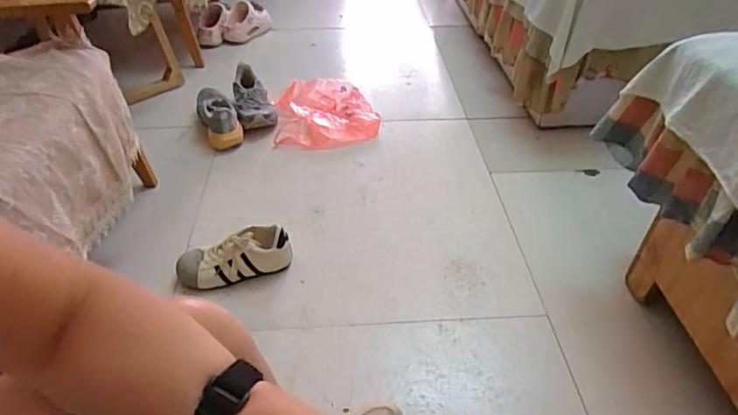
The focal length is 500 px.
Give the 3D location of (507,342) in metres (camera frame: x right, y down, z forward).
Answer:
(0.271, 0.264, 0.981)

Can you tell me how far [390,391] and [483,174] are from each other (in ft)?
2.325

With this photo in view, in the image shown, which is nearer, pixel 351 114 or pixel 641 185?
pixel 641 185

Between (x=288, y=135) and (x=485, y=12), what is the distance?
2.594ft

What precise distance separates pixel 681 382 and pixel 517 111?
2.833 ft

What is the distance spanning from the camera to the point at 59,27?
3.573ft

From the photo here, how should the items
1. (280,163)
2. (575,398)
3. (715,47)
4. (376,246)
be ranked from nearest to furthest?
(715,47) → (575,398) → (376,246) → (280,163)

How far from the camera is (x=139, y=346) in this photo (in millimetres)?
321

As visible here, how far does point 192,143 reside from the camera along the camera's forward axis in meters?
1.500

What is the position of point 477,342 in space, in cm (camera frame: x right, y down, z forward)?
(21.5, 26.7, 98.9)

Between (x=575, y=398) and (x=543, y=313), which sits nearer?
(x=575, y=398)

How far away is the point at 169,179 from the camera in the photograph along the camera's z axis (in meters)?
1.436

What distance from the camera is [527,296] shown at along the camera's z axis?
1.046 m

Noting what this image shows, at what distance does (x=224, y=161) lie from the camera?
4.785 feet

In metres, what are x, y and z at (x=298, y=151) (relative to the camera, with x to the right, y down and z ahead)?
(-0.204, -0.161, 1.453)

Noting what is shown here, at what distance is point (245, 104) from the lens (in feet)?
5.124

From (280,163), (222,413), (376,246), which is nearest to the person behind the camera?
(222,413)

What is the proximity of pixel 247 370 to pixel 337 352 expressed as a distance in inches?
25.14

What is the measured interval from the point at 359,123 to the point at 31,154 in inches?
34.14

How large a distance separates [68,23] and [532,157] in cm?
118.0

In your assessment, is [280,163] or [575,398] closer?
[575,398]

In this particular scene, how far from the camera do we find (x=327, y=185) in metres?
1.341

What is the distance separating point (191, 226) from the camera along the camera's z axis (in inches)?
54.05
